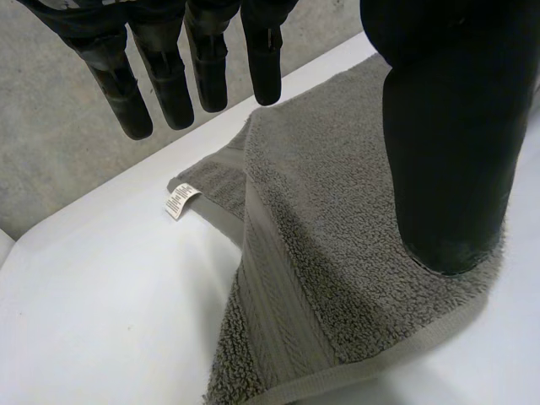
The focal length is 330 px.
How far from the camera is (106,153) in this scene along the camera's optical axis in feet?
2.01

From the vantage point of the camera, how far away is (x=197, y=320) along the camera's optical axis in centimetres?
23.0

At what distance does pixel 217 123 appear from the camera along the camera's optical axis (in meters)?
0.61

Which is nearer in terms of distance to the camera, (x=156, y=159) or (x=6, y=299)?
(x=6, y=299)

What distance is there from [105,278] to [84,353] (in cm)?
8.9

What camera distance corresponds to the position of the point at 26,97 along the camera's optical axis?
536 millimetres

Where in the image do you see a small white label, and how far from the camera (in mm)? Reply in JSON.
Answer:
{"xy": [181, 202], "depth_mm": 361}

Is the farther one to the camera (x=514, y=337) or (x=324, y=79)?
(x=324, y=79)

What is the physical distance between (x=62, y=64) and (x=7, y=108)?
4.47 inches

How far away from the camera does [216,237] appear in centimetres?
30.1

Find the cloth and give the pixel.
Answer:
(337, 254)

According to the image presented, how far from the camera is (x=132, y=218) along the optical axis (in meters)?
0.42

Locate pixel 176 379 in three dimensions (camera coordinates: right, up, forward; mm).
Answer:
(-57, -106, 200)

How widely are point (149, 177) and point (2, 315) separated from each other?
0.840 feet

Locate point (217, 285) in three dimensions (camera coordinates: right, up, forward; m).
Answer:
(-0.040, -0.060, 0.249)

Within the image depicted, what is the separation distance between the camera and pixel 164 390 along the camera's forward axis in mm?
197

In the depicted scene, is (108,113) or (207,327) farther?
(108,113)

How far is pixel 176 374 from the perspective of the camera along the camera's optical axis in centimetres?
20.3
